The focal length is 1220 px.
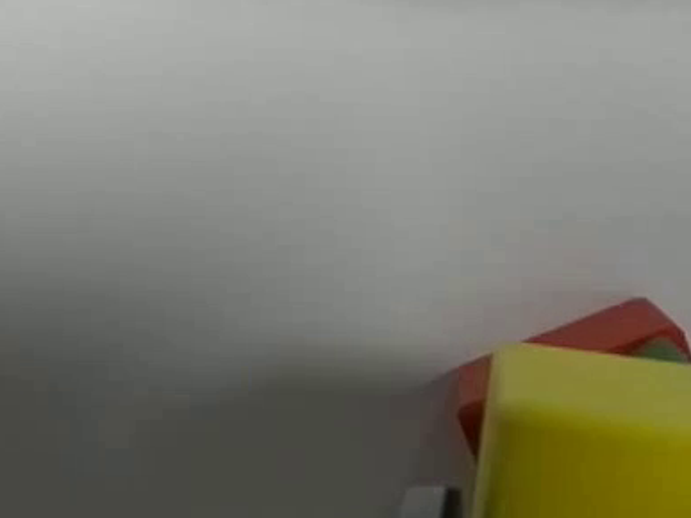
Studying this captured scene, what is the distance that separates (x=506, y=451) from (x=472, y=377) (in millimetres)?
133

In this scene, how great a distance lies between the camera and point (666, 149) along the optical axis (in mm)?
285

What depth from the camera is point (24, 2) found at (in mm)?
301

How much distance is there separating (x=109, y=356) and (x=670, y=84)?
0.488 ft

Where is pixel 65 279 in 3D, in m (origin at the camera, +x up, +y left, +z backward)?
(-0.006, 0.065, -0.305)

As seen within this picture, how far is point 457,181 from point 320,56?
0.140 ft

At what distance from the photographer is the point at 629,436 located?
140mm

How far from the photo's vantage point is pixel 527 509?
142 millimetres

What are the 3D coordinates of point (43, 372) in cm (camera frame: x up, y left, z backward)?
(-2.8, 7.1, -30.8)

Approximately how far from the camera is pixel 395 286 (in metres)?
0.30

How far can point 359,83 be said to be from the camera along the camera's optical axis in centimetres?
29.3

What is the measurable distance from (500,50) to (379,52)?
0.03 meters

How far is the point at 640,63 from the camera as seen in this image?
0.934ft

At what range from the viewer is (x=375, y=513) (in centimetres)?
30.1

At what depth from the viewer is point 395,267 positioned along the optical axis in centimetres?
29.6

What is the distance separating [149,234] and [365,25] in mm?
71

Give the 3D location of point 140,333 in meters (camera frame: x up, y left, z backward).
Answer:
(-0.018, 0.048, -0.304)

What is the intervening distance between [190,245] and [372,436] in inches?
2.47
